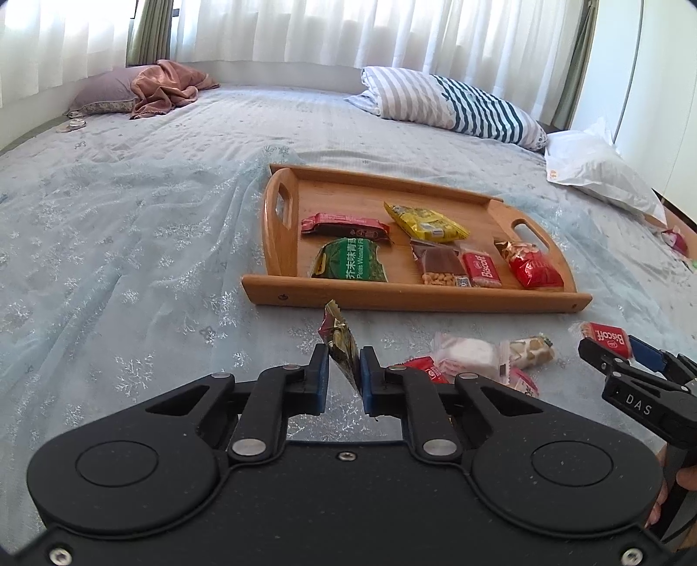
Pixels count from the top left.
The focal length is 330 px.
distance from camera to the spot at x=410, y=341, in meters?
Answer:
around 0.240 meters
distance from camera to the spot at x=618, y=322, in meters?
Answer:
around 0.306 meters
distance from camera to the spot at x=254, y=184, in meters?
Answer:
around 0.368 meters
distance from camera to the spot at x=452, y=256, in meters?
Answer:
around 0.307 meters
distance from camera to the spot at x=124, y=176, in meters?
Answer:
around 0.363 meters
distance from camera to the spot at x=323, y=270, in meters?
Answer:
around 0.264 meters
